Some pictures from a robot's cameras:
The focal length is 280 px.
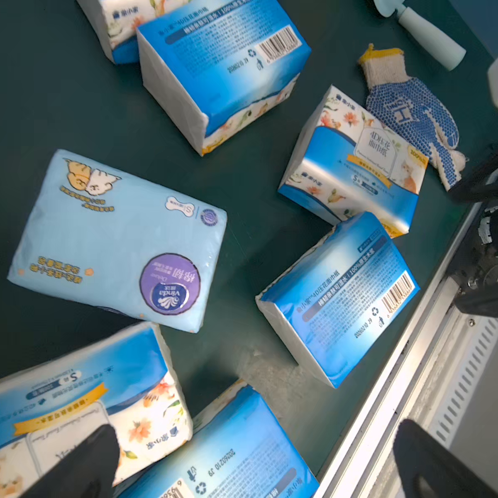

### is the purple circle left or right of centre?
left

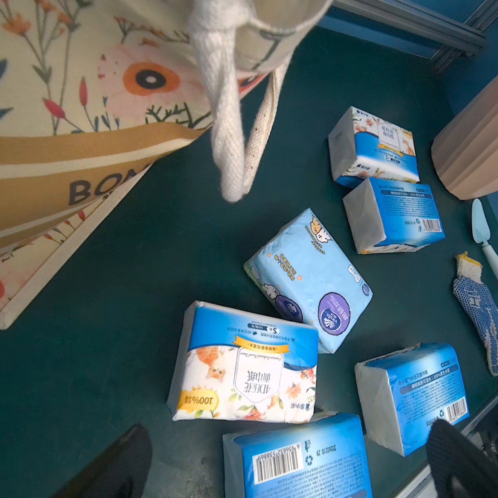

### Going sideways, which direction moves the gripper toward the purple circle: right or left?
right

